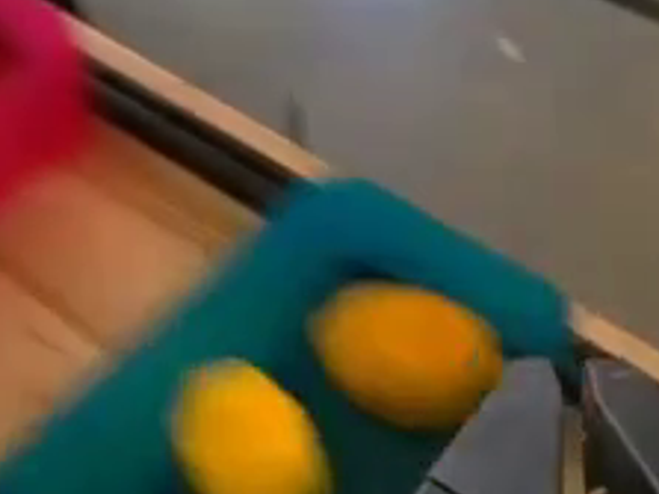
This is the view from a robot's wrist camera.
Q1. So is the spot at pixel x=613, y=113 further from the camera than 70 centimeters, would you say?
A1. Yes.

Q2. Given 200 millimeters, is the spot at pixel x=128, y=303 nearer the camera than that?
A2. No.

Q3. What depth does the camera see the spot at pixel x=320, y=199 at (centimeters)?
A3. Approximately 39.4 centimeters.

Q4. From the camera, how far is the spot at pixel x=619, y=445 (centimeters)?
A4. 8.0 centimeters or so.

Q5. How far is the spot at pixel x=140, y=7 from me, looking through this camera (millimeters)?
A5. About 2153 millimeters.

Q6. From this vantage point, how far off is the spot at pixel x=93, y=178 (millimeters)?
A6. Roughly 504 millimeters.

